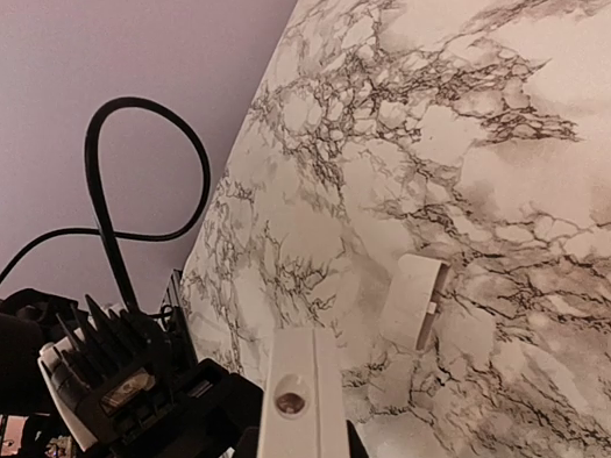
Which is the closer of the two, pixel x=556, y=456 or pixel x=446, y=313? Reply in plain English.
It looks like pixel x=556, y=456 is nearer.
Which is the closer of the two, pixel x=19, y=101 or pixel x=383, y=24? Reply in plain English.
It looks like pixel x=383, y=24 is nearer.
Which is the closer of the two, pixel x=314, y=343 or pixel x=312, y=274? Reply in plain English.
It looks like pixel x=314, y=343 is nearer.
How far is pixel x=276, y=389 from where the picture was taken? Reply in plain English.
Maybe 7.6 cm.
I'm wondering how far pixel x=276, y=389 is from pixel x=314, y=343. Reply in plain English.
The distance is about 1.5 cm.
